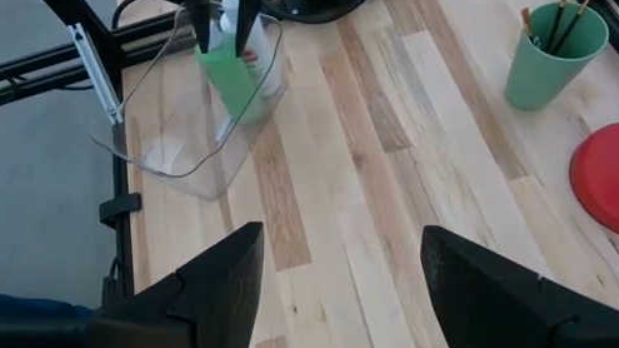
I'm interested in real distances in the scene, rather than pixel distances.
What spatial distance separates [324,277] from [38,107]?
191.0cm

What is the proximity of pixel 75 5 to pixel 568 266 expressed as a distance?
725 millimetres

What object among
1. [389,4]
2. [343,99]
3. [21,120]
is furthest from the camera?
[21,120]

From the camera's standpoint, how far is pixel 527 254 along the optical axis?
478mm

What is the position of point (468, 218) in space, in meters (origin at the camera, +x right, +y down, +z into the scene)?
(0.197, 0.055, 0.505)

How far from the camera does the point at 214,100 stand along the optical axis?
0.631 metres

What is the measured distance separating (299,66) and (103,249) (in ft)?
4.080

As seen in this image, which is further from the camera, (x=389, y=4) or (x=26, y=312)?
(x=26, y=312)

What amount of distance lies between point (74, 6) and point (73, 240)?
4.061 ft

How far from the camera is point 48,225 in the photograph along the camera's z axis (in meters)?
1.591

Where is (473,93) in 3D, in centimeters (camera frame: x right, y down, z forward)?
(23.2, -11.4, 57.6)

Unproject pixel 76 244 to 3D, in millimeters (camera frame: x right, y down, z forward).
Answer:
(-887, 269, 1538)

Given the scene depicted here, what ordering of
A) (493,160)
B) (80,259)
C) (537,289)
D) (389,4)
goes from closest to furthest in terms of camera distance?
(537,289) → (493,160) → (389,4) → (80,259)

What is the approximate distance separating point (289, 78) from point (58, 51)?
40.7cm

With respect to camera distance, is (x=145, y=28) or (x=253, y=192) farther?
(x=145, y=28)

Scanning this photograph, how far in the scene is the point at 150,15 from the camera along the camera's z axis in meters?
0.724

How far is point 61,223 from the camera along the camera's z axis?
5.209 ft

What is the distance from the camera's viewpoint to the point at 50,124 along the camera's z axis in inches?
70.97

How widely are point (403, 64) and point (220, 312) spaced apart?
1.949 ft

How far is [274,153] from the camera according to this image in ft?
1.900

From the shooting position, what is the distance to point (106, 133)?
2.080ft

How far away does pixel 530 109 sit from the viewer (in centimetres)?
54.9

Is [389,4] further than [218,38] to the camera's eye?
Yes
